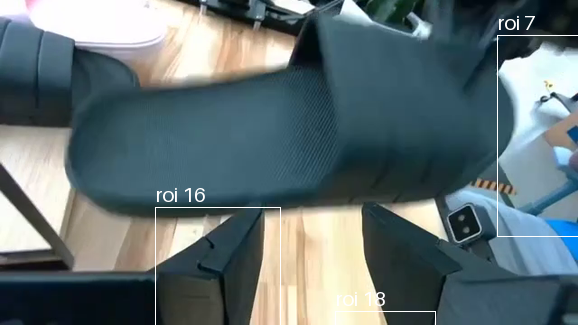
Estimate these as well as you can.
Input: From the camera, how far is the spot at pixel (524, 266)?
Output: 26.8 inches.
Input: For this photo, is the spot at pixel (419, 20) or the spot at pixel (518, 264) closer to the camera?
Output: The spot at pixel (419, 20).
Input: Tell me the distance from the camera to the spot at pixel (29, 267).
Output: 9.3 inches.
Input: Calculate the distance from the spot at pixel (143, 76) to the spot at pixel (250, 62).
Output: 7.2 inches.
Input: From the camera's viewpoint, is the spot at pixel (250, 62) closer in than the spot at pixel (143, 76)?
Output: Nope.
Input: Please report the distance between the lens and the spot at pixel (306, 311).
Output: 11.8 inches.
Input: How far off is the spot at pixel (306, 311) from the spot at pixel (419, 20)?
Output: 20.1 inches.
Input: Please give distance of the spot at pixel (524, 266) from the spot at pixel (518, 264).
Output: 0.6 inches.
